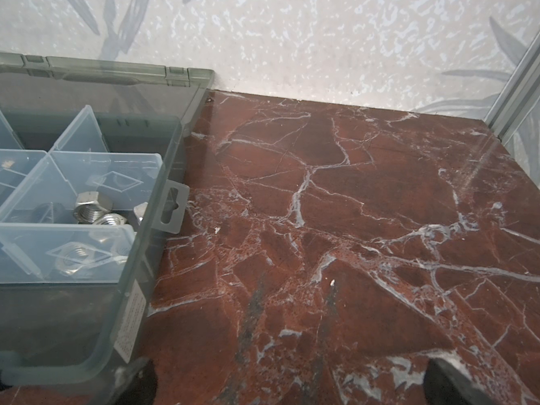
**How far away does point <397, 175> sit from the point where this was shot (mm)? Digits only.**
296

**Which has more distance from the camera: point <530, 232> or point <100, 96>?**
point <100, 96>

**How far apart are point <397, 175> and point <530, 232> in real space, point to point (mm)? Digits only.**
132

